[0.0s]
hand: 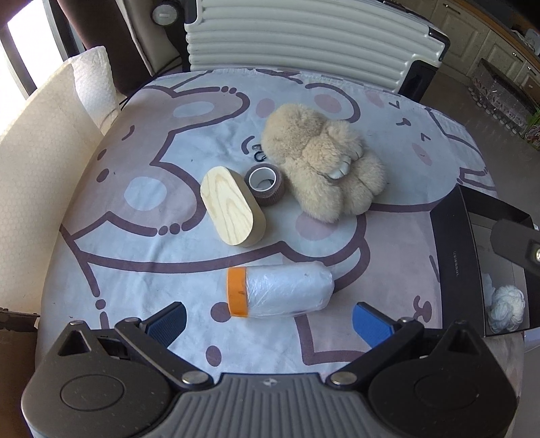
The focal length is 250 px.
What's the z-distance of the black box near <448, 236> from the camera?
Depth: 243 millimetres.
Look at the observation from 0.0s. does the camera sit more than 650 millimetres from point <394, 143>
no
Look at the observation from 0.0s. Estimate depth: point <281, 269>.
It's roughly 211 millimetres from the lens.
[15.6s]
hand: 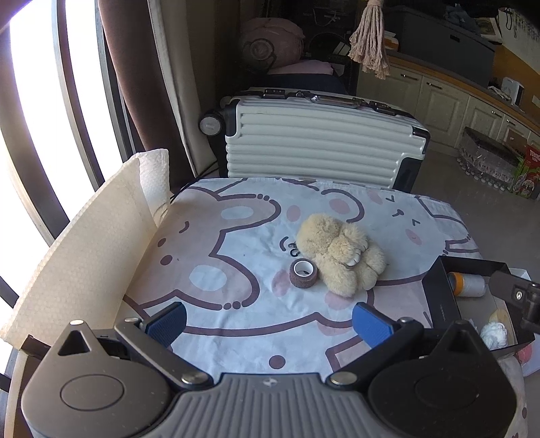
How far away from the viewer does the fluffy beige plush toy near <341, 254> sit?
I'd say 353 millimetres.
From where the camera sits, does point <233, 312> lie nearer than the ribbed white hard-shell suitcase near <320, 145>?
yes
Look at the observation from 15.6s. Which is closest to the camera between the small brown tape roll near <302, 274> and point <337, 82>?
The small brown tape roll near <302, 274>, I think.
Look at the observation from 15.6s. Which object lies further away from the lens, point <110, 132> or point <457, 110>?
Point <457, 110> is more distant.
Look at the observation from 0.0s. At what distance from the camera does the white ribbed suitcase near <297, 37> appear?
315 millimetres, roughly.
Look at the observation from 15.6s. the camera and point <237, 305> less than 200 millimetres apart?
no
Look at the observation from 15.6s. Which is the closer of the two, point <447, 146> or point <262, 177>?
Pretty sure it's point <262, 177>.
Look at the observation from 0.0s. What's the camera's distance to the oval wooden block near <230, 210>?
Somewhere near 239 millimetres.
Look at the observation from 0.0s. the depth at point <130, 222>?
266 millimetres or so.
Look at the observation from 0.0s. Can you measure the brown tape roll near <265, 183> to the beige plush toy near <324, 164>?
It comes to 66 millimetres.
